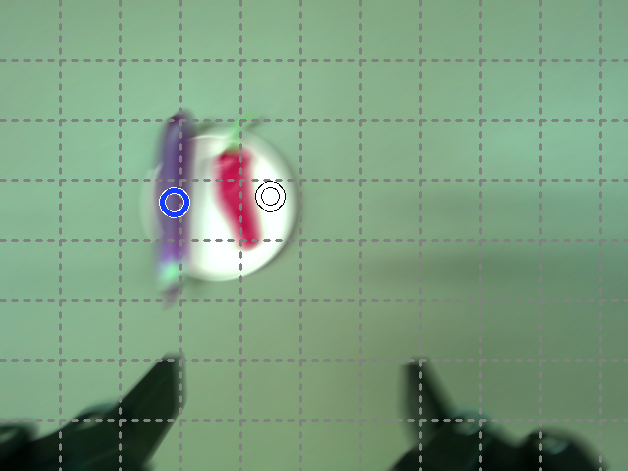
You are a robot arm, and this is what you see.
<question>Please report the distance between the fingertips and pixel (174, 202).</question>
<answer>The gap from the gripper tips to pixel (174, 202) is around 0.373 m.</answer>
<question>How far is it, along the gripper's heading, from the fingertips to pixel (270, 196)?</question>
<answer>The approach-axis offset between the TCP and pixel (270, 196) is 0.368 m.</answer>
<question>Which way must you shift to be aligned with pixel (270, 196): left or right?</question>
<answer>To bring the tool in line with pixel (270, 196), nudge it left.</answer>
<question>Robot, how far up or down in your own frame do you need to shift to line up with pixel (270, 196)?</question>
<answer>For the arm to point straight at pixel (270, 196), its up/down shift in the gripper's own frame is 0.089 m up.</answer>
